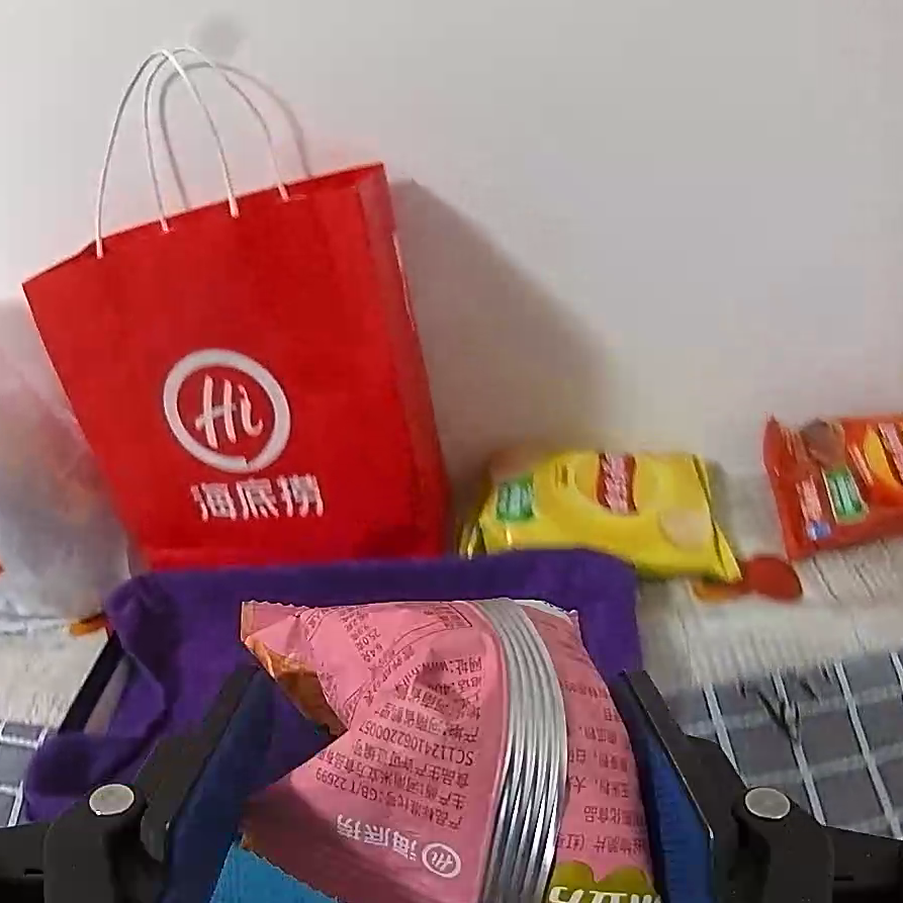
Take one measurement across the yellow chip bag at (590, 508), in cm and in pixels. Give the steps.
Real size ~ 16.1 cm
Edge pixels: (488, 500), (715, 519)
Apparent size = sqrt((715 - 488)**2 + (519 - 500)**2) = 228 px
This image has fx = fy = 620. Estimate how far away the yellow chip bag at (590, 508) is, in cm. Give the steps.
Depth = focal length * real size / apparent size = 620 * 16.1 / 228 = 43.8 cm
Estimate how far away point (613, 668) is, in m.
0.31
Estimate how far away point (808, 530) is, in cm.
39.8
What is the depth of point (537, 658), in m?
0.10
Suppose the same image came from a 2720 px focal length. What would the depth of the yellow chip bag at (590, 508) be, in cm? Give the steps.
Depth = focal length * real size / apparent size = 2720 * 16.1 / 228 = 192.1 cm
